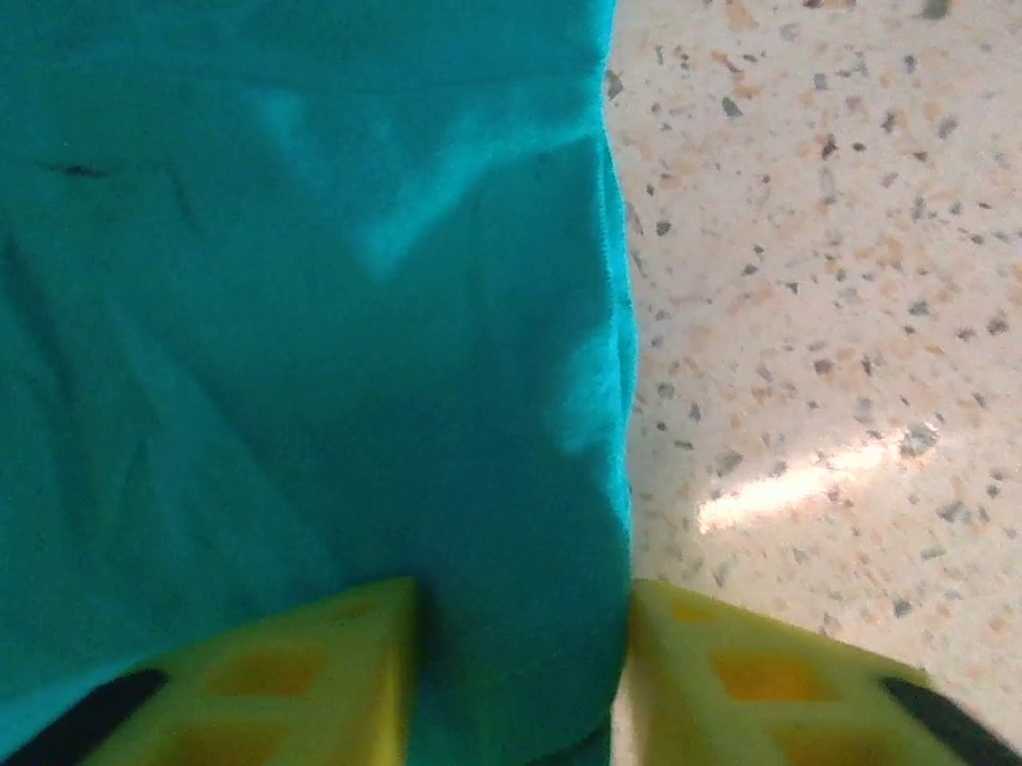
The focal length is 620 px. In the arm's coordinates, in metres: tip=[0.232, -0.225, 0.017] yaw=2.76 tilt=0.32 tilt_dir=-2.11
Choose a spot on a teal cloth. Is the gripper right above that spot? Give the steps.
Teal cloth: at (316, 334)
Spot straight below the gripper: (519, 610)
Error right in the picture ~ -0.027 m
Error up in the picture ~ 0.042 m
Picture right, in the arm's axes = (cos(yaw), sin(yaw)) = (cos(2.76), sin(2.76)) = (-0.928, 0.372)
Picture up, in the arm's axes = (-sin(yaw), cos(yaw)) = (-0.372, -0.928)
Move = error right * picture right + error up * picture up = -0.027 * (-0.928, 0.372) + 0.042 * (-0.372, -0.928) = (0.009, -0.049) m
Goal = tip + move = (0.232, -0.225) + (0.009, -0.049) = (0.241, -0.274) m
Distance to move = sqrt(0.009**2 + (-0.049)**2) = 0.050 m
Lined up (within 0.02 m)? 0.050 >= 0.02, so no
